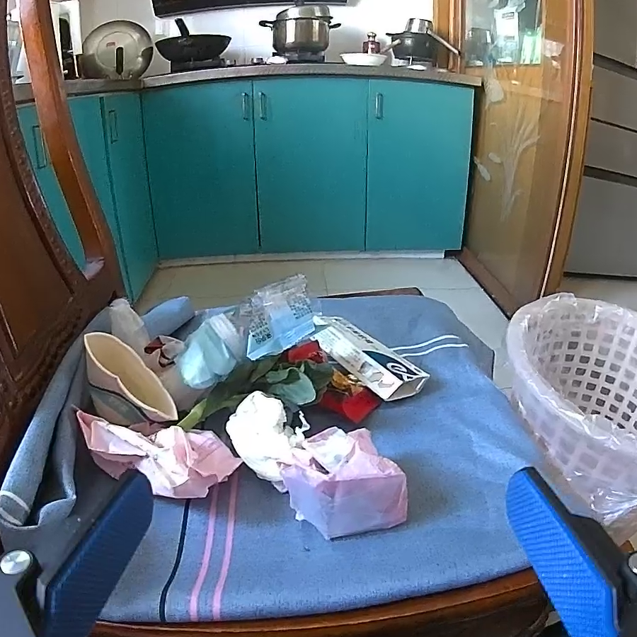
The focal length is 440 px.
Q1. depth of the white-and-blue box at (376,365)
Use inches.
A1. About 15.5 inches

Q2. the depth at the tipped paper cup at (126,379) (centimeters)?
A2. About 30.8 centimeters

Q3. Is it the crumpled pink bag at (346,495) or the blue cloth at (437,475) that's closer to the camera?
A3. The crumpled pink bag

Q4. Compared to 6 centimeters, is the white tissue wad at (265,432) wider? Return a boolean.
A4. False

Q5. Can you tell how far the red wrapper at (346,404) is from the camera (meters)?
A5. About 0.358 meters

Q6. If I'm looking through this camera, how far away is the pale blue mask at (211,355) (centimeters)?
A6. About 31.7 centimeters

